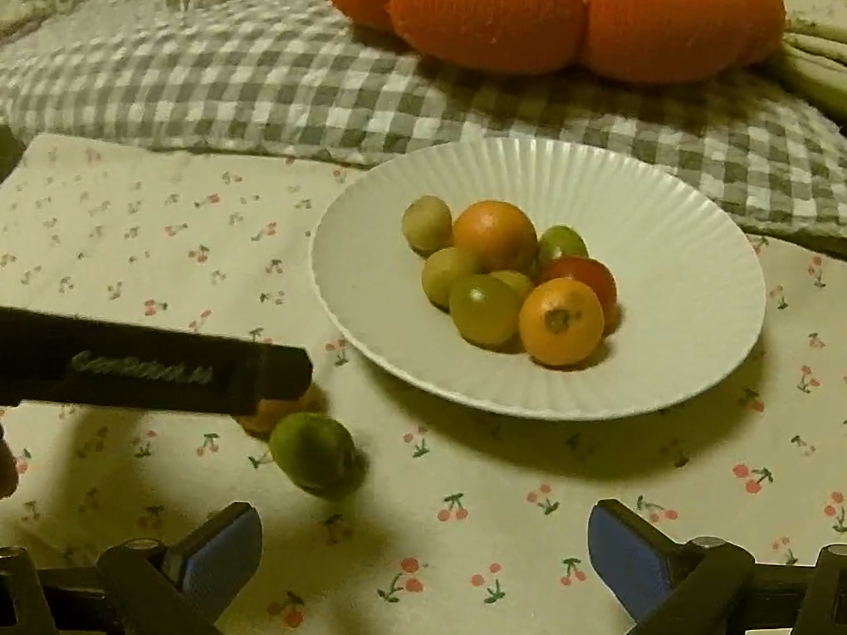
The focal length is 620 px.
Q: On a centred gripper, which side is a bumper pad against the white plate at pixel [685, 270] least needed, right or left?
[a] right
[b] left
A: [b]
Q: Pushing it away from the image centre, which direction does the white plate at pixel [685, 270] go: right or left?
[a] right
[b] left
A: [a]
